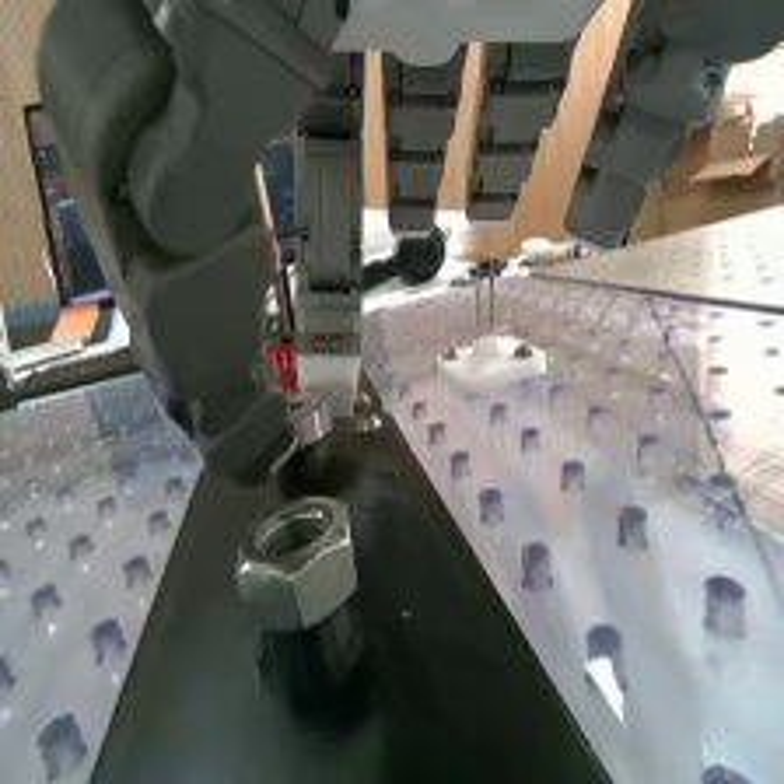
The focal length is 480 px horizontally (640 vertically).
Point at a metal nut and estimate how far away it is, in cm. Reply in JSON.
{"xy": [295, 565], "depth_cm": 7.3}
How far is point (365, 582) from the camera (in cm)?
9.7
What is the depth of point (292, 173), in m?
0.983
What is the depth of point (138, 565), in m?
0.138
